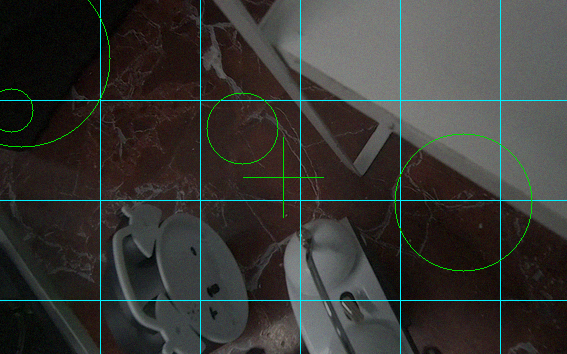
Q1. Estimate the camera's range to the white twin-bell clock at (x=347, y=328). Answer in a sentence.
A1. It's about 0.140 meters away.

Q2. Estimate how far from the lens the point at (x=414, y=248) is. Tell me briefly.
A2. Roughly 0.220 meters.

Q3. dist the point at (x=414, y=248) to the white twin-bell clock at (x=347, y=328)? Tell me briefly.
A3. roughly 0.105 meters

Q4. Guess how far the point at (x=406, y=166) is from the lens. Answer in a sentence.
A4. That's 0.235 meters.

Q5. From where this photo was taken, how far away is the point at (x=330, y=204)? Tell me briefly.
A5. About 0.253 meters from the camera.

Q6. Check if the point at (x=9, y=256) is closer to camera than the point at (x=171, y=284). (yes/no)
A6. no

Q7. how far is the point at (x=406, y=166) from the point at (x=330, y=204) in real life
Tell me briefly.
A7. About 0.065 meters apart.

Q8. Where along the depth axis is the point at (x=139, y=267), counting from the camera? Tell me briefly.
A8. Depth: 0.190 meters.

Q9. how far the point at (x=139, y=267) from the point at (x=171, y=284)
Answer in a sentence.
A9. The distance is about 0.024 meters.

